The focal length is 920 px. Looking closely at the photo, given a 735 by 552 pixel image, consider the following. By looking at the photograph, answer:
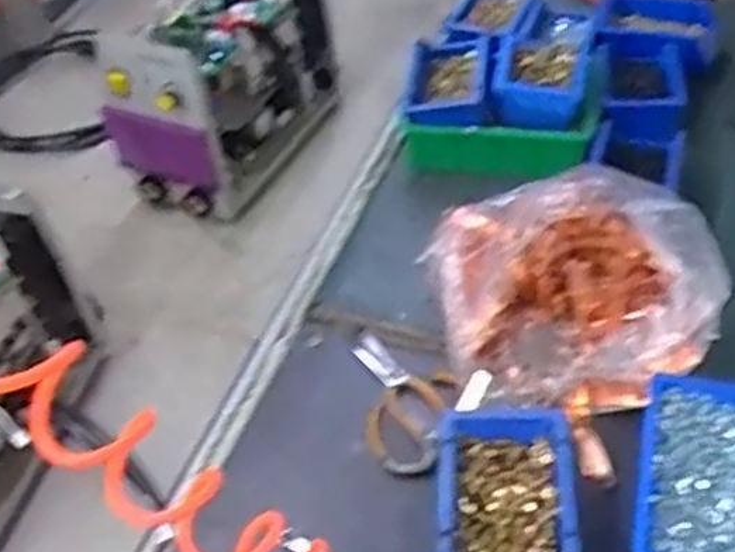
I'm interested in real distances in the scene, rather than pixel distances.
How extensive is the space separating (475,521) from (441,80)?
60.5cm

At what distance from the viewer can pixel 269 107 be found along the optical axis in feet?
3.97

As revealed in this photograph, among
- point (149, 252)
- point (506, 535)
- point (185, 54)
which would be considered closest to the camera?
point (506, 535)

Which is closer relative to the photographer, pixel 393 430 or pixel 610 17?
pixel 393 430

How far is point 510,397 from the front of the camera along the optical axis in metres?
0.86

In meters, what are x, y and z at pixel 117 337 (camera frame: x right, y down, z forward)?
(-0.274, 0.067, 1.030)

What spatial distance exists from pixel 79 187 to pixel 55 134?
144 millimetres

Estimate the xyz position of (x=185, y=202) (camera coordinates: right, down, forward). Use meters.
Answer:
(-0.227, -0.092, 1.167)

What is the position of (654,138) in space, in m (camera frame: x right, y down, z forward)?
(0.342, -0.164, 1.083)

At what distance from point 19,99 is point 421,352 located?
31.83 inches

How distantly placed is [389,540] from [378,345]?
0.22 meters

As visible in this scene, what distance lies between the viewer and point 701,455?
81.8cm

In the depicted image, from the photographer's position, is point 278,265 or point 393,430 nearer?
point 393,430

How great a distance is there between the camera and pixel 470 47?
1173 mm

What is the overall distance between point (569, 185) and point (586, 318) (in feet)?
0.48

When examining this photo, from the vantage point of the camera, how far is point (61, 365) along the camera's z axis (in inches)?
22.69

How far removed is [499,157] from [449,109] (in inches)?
3.30

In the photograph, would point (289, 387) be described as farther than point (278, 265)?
No

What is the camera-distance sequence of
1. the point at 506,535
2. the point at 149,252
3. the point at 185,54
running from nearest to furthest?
the point at 506,535 → the point at 185,54 → the point at 149,252

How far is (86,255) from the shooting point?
1.25 metres

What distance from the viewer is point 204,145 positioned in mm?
1074

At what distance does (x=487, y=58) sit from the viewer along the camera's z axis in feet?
3.73

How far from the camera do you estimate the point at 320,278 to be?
1.09 m
